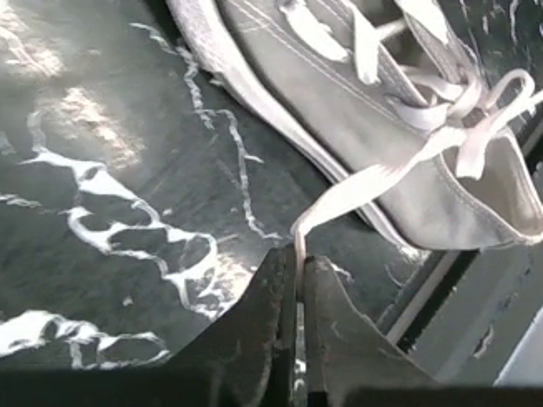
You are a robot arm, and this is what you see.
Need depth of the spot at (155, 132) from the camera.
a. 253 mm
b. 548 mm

a. 253 mm

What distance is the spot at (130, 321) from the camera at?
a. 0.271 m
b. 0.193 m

a. 0.271 m

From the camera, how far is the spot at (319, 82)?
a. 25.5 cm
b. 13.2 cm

a. 25.5 cm

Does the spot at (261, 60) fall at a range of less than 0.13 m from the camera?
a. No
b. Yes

a. No

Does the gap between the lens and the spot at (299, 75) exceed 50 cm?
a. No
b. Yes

a. No

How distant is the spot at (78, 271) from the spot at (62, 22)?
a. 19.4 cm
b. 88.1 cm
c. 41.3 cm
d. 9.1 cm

d. 9.1 cm

